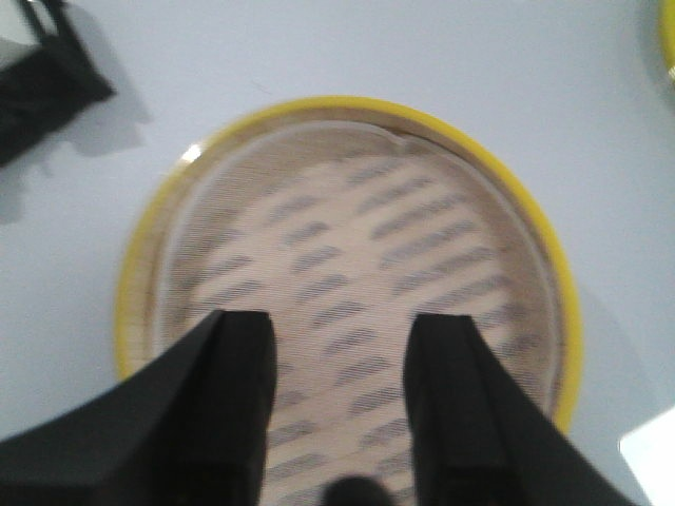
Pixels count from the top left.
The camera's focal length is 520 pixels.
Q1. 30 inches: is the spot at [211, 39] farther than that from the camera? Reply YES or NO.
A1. NO

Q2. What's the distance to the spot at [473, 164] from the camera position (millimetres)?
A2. 284 millimetres or so.

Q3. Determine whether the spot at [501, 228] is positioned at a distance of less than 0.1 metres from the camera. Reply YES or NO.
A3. NO

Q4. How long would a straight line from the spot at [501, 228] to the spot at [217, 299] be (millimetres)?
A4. Straight line: 158 millimetres.

